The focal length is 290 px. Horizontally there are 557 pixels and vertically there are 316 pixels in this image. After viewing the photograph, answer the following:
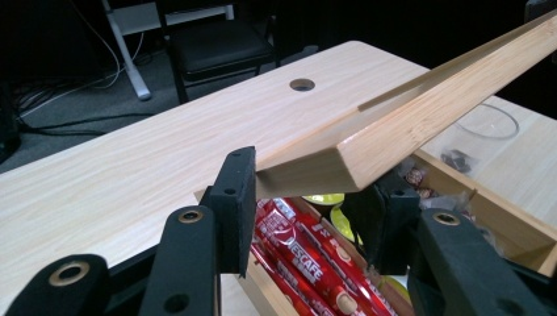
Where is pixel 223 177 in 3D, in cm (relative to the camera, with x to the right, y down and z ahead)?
(-1.7, 0.6, 8.7)

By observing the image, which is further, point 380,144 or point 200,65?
point 200,65

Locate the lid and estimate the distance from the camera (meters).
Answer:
(426, 112), 0.081 meters

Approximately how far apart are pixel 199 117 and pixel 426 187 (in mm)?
361

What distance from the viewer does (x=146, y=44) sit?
2050mm

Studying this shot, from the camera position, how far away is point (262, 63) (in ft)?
3.917

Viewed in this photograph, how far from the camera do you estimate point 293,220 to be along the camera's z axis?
246 mm

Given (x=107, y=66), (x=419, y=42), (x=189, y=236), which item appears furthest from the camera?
(x=107, y=66)

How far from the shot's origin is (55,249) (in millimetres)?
314

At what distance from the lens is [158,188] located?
37.6 centimetres

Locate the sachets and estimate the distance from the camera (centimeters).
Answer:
(309, 257), 22.0 centimeters

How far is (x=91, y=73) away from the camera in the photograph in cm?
158.9

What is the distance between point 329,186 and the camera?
84mm

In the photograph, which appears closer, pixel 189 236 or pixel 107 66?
pixel 189 236

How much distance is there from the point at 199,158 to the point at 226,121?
0.093 m

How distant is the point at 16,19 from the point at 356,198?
1878 mm

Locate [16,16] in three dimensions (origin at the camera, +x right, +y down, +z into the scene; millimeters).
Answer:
(-1219, -658, 1322)

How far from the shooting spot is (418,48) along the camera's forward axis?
1.187 meters

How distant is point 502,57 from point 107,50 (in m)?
2.204
